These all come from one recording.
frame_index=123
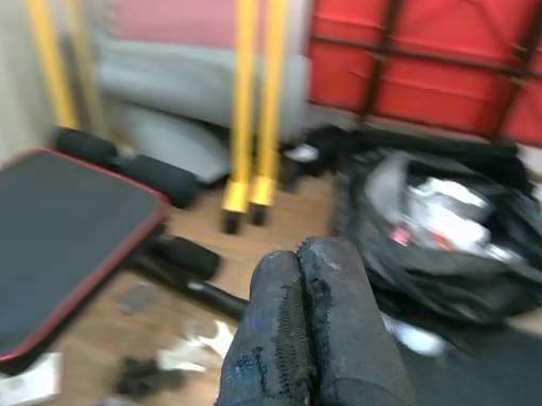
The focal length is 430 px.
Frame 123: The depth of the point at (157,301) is 96.6 centimetres.
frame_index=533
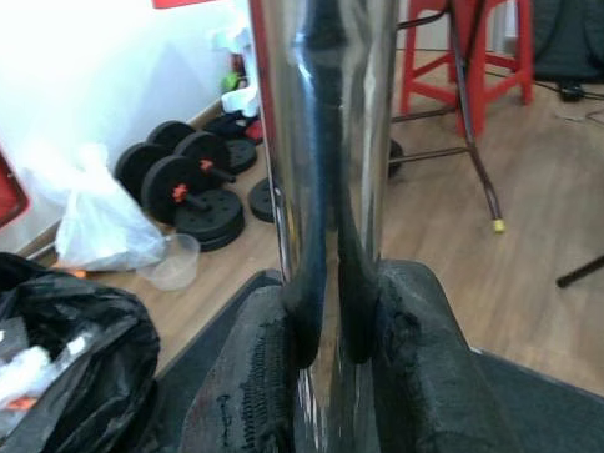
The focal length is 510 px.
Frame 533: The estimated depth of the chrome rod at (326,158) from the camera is 7.0 centimetres.
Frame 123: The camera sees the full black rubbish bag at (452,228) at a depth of 93.8 centimetres.
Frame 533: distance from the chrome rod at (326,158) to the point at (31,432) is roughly 83.0 centimetres
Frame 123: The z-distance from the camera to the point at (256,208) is 116.2 centimetres.
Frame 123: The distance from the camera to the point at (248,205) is 120.7 centimetres.
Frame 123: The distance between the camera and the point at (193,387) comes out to 83.5 centimetres.
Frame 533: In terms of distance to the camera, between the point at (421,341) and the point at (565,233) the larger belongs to the point at (565,233).
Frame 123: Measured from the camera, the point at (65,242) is 51.6 centimetres away.
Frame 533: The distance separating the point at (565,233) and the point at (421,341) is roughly 121.7 centimetres.
